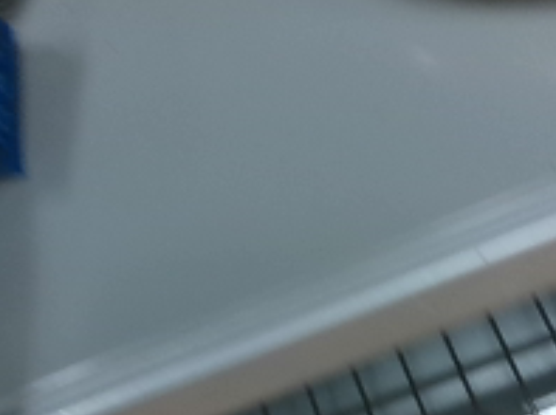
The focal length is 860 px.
Input: Pixel (71, 122) is how far from the camera (mm)? Answer in a sentence.
Output: The depth of pixel (71, 122) is 242mm.
Input: What is the depth value of pixel (467, 111) (mm)? Answer in a sentence.
Output: Relative to the camera, pixel (467, 111) sits at a depth of 219mm.
Input: How much distance separates the camera from pixel (18, 300) (mm)? Answer in a sentence.
Output: The camera's distance to pixel (18, 300) comes out to 226mm.
Input: What's the camera depth reading for pixel (193, 86) (mm)? Answer in a sentence.
Output: From the viewpoint of this photo, pixel (193, 86) is 239mm away.
Input: What distance separates pixel (405, 134) from the camera (mm)? Answer in a sentence.
Output: Pixel (405, 134) has a depth from the camera of 221mm.
Input: Tell me the distance from the camera to pixel (399, 57). Report lengths in mm. Answer in a sentence.
Output: Along the camera's viewing axis, pixel (399, 57) is 229mm out.
